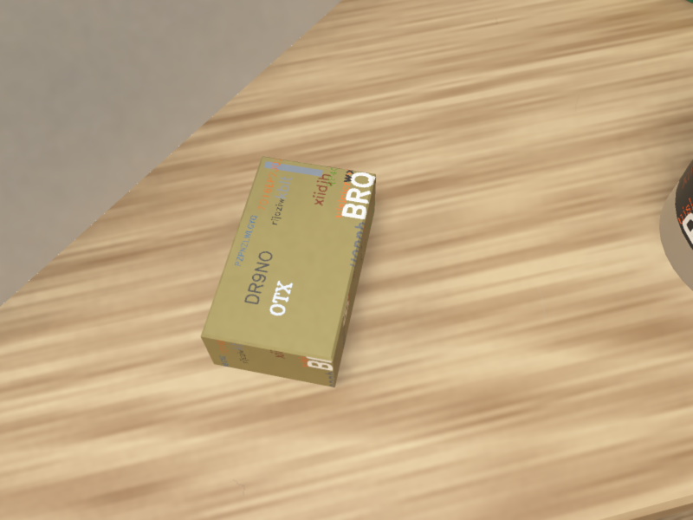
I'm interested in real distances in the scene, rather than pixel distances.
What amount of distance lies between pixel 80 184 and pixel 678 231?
0.693 ft

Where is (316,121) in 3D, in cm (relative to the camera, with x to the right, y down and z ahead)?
(-1.2, -5.7, 28.3)

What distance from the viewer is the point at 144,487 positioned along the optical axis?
0.689 ft

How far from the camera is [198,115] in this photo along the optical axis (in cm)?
27.8

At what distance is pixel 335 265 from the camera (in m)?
0.221

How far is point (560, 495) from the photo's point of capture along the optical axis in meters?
0.207

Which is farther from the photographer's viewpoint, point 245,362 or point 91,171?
point 91,171

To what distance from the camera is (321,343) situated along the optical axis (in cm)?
20.7

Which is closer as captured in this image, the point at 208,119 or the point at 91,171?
the point at 91,171

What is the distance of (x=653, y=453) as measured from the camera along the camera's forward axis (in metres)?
0.213

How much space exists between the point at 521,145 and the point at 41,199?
18.2 cm

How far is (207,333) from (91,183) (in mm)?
80

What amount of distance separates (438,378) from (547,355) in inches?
1.50

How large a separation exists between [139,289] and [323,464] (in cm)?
9.1

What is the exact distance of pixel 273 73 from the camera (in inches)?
11.73

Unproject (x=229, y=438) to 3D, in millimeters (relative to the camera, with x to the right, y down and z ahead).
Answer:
(-37, 57, 217)

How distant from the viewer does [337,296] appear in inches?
8.46

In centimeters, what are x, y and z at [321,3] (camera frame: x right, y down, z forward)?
(-1.1, -11.6, 30.9)

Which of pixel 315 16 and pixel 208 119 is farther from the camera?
pixel 315 16

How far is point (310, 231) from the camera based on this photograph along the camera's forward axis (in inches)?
8.95

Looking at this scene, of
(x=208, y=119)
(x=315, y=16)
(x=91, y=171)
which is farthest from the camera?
(x=315, y=16)

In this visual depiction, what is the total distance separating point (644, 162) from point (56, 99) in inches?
8.53

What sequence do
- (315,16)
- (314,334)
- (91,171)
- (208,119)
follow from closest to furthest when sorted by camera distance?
(314,334) → (91,171) → (208,119) → (315,16)
